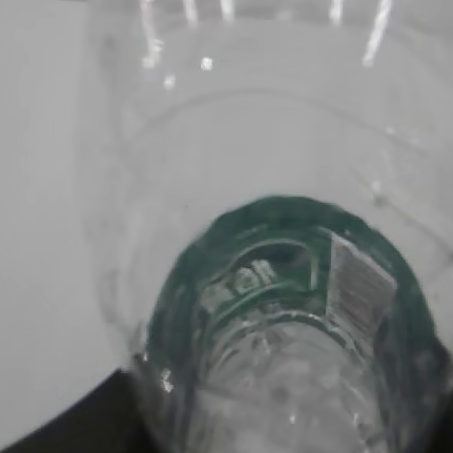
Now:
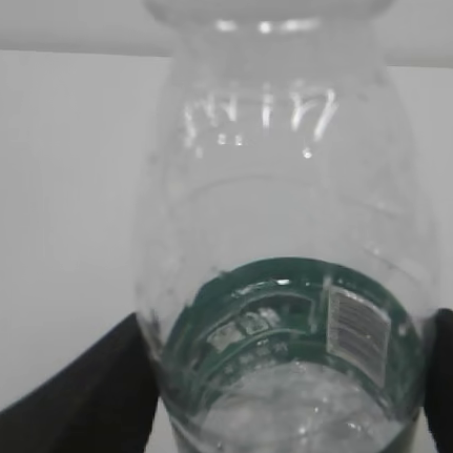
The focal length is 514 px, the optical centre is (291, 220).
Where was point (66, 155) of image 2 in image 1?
out of view
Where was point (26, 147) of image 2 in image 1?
out of view
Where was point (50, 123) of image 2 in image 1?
out of view
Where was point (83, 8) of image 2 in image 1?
out of view
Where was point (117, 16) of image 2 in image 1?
out of view
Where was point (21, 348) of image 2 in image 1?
out of view
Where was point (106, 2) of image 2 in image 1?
out of view
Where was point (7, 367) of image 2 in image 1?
out of view
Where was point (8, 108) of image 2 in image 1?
out of view
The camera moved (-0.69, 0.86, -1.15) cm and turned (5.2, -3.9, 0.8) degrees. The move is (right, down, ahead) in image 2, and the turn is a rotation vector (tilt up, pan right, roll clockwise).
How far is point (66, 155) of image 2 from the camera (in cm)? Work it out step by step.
Same point in image 1: out of view, so can't triangulate
Estimated depth ≈ 34.0 cm
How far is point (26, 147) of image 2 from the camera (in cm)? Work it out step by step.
Same point in image 1: out of view, so can't triangulate
Estimated depth ≈ 34.9 cm
